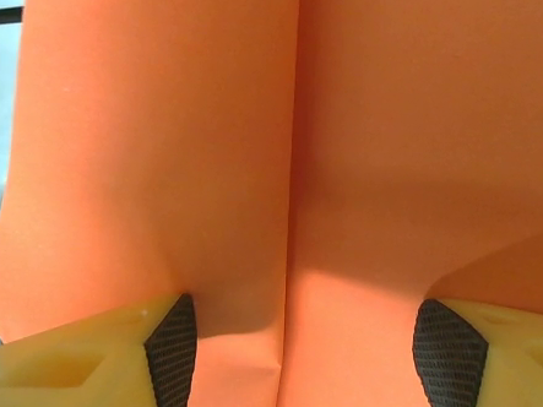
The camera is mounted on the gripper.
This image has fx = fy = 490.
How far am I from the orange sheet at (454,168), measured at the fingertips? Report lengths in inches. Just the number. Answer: 1.6
